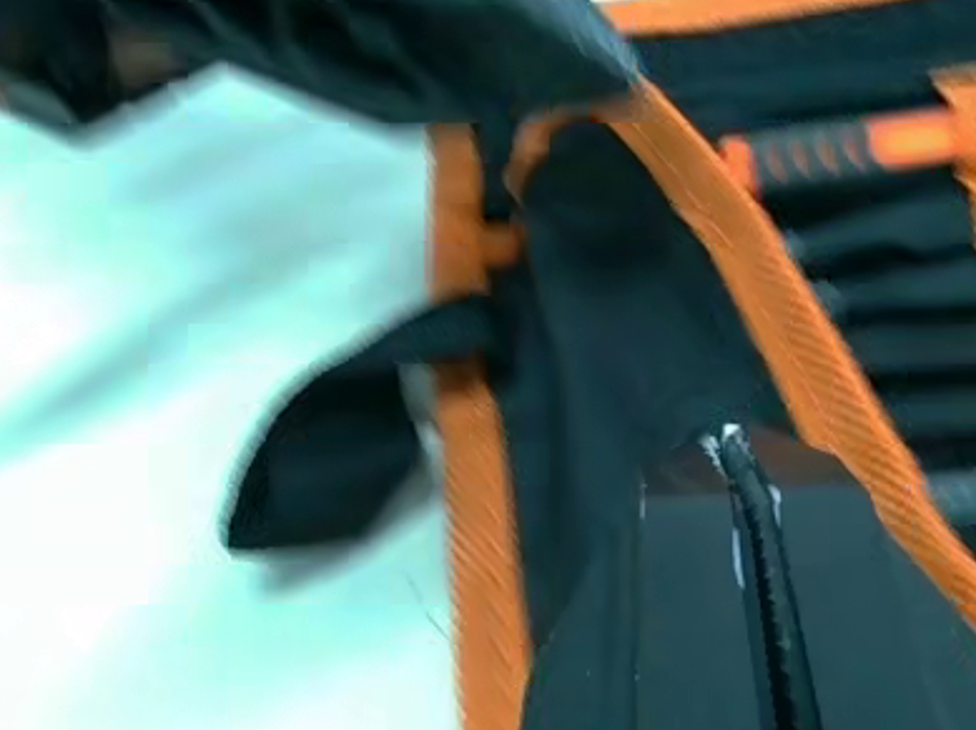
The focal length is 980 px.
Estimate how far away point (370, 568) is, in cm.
13.6
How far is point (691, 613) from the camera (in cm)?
6.6
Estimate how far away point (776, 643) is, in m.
0.065
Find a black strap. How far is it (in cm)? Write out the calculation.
Location: (337, 452)
Edge pixels: (258, 548), (464, 296)
Size in pixels = √((464 − 258)² + (548 − 296)²) = 325 px
Physical size ≈ 4.7 cm
Distance from the camera = focal length × physical size ÷ size in pixels = 980 × 4.7 ÷ 325 = 14.2 cm
